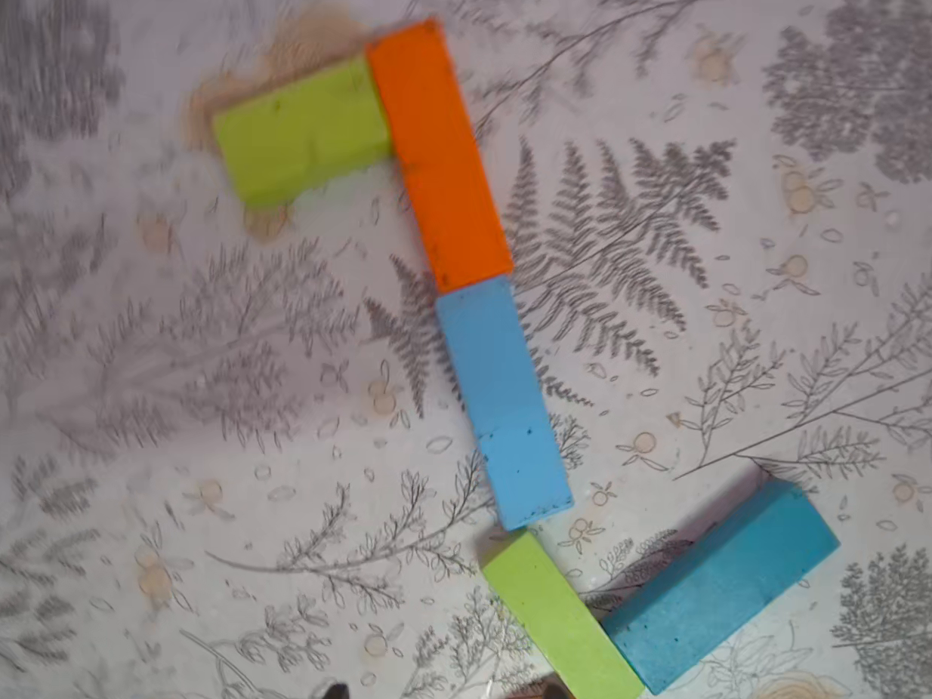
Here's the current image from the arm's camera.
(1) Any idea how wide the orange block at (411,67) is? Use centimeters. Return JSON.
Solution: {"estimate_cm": 2.8}
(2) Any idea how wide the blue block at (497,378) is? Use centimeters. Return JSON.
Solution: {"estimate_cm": 2.8}
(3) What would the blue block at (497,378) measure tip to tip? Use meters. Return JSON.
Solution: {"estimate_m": 0.086}
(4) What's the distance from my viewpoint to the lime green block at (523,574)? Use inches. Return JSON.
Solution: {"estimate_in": 7.6}
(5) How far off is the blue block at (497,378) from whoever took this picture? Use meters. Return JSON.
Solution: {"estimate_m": 0.189}
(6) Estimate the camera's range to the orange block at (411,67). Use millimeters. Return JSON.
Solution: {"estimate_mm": 183}
